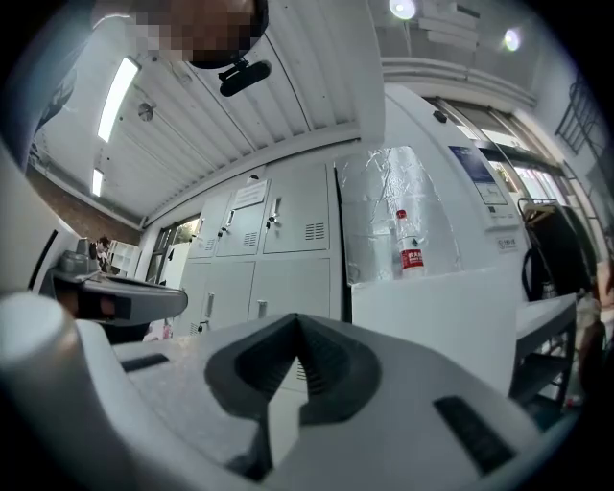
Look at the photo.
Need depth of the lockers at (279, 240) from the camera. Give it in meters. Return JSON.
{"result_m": 0.55}

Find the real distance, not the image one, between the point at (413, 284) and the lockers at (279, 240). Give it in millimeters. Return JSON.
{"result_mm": 446}

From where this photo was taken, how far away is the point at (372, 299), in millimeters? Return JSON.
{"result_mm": 308}

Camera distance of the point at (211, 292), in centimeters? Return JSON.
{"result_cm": 58}

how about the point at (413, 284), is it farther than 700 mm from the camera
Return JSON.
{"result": false}

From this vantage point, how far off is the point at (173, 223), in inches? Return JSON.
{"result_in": 109}

